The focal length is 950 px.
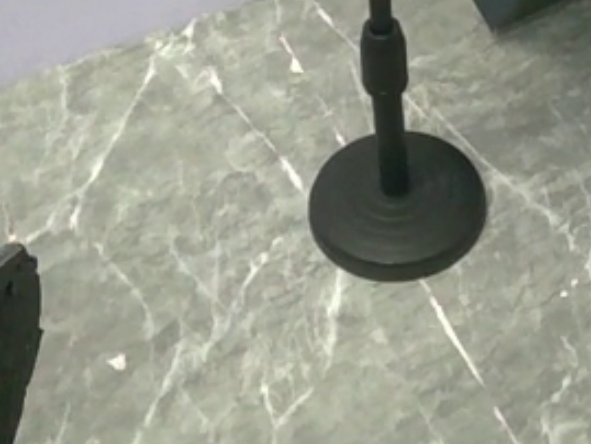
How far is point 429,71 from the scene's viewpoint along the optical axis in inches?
26.17

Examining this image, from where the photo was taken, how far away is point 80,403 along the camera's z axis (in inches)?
21.50

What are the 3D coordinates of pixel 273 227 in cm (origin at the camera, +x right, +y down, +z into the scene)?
(-1.3, 0.3, 60.1)

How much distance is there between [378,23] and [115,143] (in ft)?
0.849

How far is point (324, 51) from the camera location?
2.272 feet

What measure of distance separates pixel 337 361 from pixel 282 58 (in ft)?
0.837

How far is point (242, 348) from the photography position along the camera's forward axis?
0.551 m

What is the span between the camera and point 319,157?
0.631m

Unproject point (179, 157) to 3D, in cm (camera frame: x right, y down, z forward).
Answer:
(-7.8, -4.5, 65.0)

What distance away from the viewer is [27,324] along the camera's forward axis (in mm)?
147

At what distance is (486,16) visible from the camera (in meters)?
0.659

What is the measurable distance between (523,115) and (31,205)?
333 millimetres

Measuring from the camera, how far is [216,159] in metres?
0.643

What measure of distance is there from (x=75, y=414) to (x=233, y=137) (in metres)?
0.214

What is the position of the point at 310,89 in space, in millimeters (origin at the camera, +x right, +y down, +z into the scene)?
(12, -95, 671)

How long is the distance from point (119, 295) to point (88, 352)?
0.040 meters

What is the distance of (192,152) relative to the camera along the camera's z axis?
2.131 feet
